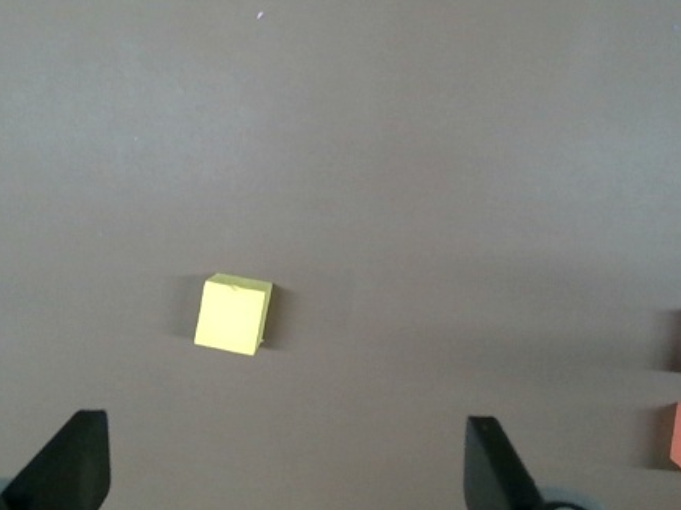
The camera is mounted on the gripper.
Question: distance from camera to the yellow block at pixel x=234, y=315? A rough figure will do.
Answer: roughly 584 millimeters

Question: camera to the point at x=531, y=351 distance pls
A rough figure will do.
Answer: roughly 648 millimeters

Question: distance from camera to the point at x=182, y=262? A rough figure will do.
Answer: roughly 636 millimeters

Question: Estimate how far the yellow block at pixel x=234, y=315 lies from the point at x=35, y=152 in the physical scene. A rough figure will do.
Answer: roughly 276 millimeters

